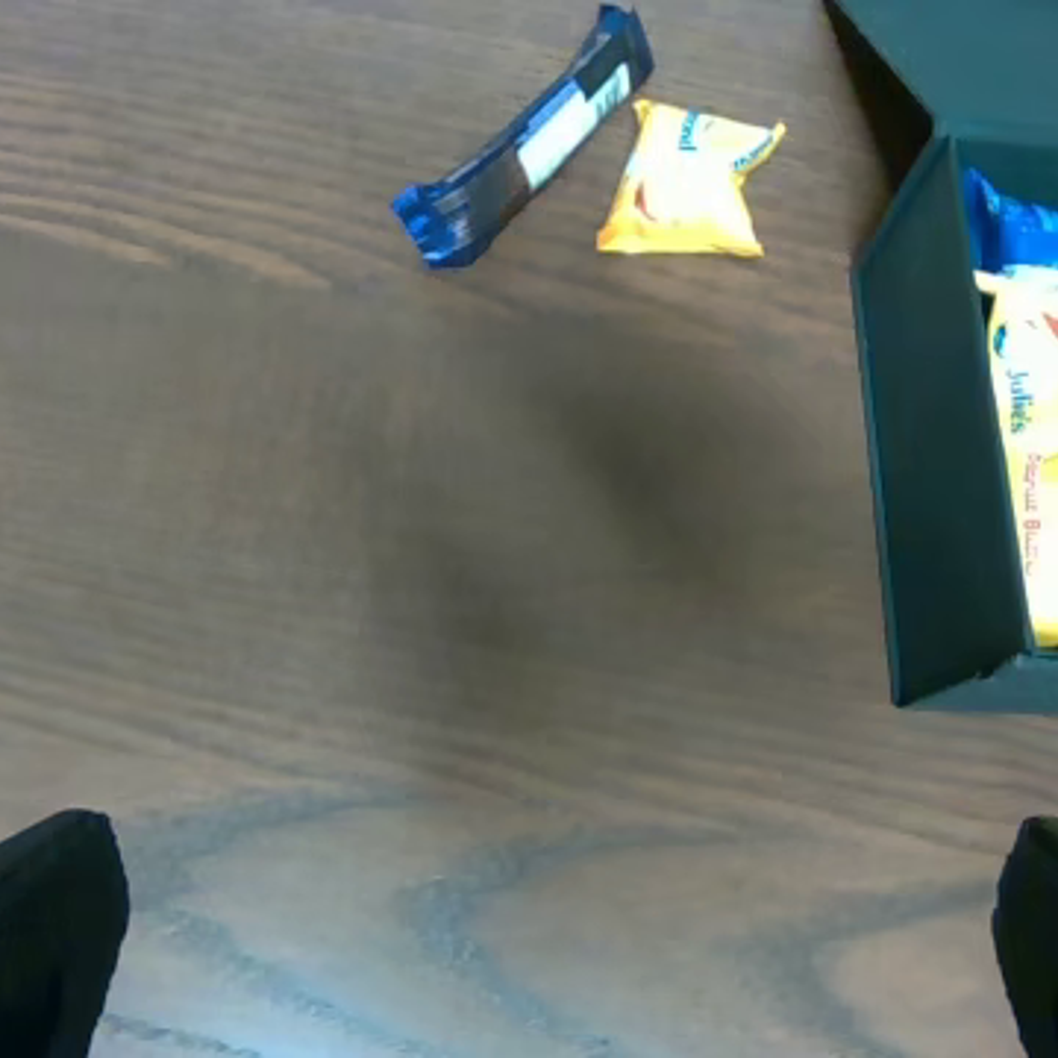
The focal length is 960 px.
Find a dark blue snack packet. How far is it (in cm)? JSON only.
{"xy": [451, 210], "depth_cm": 35.4}
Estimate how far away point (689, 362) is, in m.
0.369
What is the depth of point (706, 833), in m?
0.310
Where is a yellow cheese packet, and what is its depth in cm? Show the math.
Pixel: (680, 210)
Edges: (678, 252), (702, 115)
Apparent span = √((702 − 678)² + (252 − 115)²) = 139 px
Physical span ≈ 5.4 cm
Distance = focal length × physical span / apparent span = 960 × 5.4 / 139 = 37.3 cm
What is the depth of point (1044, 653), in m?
0.256
